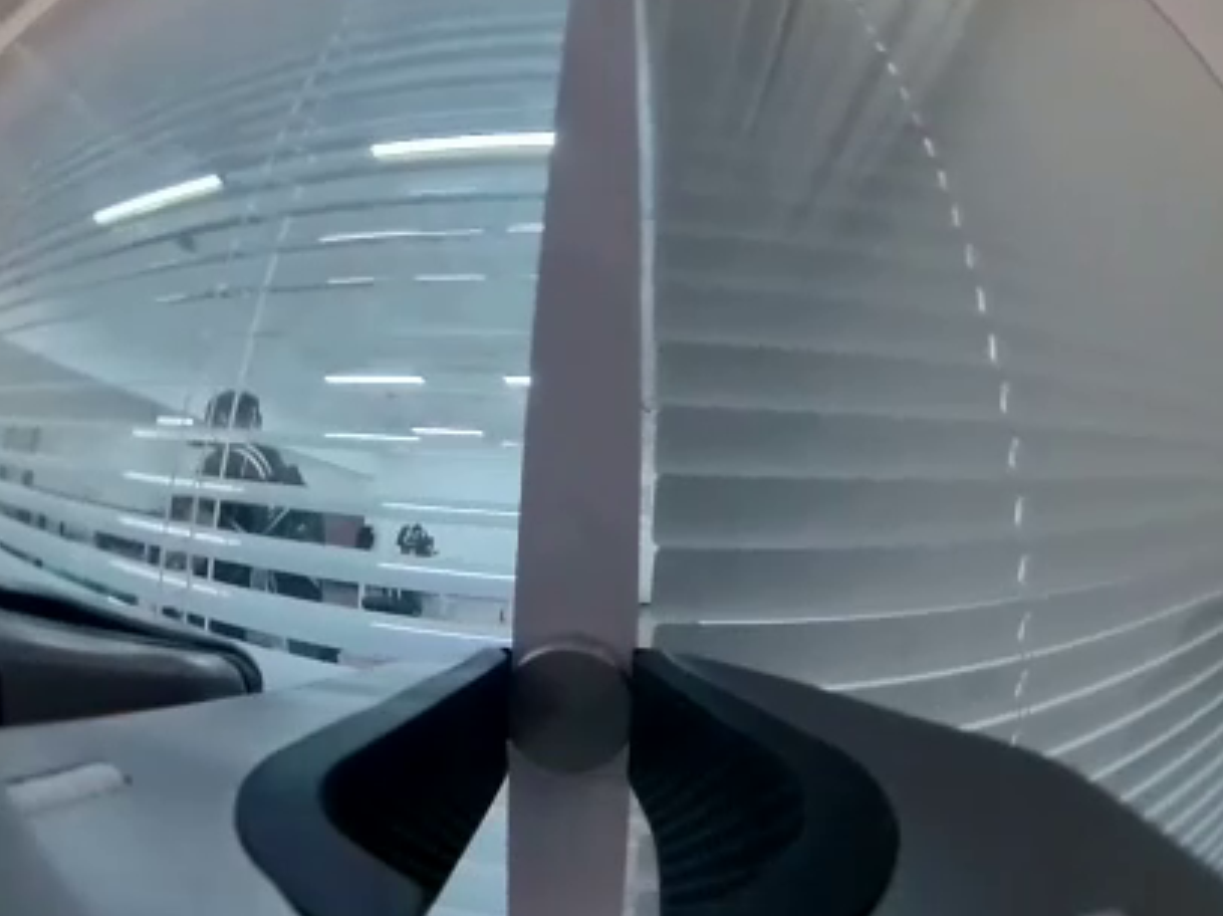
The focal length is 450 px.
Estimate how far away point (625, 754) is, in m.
0.095
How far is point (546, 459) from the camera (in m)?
0.110
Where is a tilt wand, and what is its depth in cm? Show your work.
Pixel: (588, 266)
Opposite edges: (519, 515), (639, 519)
Size in pixels = sqrt((639 - 519)^2 + (519 - 515)^2) = 120 px
True size: about 2.9 cm
Depth = focal length * true size / size in pixels = 450 * 2.9 / 120 = 10.9 cm
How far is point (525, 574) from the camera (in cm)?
10.4
